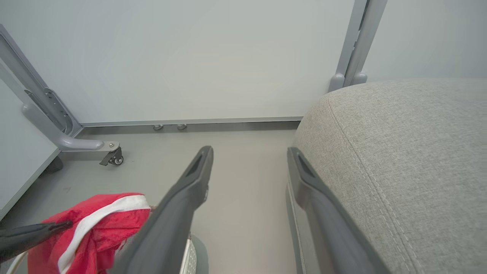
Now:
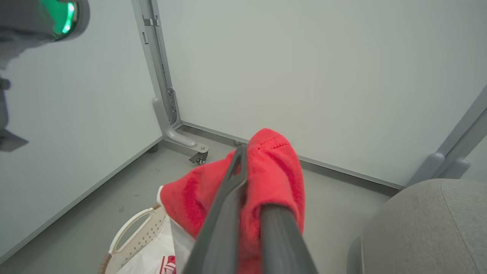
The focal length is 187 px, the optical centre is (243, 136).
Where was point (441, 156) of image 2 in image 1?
[341, 76]
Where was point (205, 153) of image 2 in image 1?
[118, 150]
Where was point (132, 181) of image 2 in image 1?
[38, 212]
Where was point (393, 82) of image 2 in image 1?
[274, 12]
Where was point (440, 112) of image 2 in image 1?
[325, 32]
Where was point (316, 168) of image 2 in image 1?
[244, 126]
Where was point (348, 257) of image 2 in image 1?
[285, 196]
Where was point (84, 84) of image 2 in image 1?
out of view
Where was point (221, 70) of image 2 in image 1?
[93, 47]
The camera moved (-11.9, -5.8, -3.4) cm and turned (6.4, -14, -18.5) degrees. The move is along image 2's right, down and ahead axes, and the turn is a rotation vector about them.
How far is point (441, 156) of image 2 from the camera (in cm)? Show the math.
Match in image 1: (341, 76)
Lens distortion: too large to triangulate
Estimated depth: about 50.4 cm
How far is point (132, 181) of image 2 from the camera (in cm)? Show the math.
Match in image 1: (38, 212)
Lens distortion: too large to triangulate
Estimated depth: about 69.3 cm
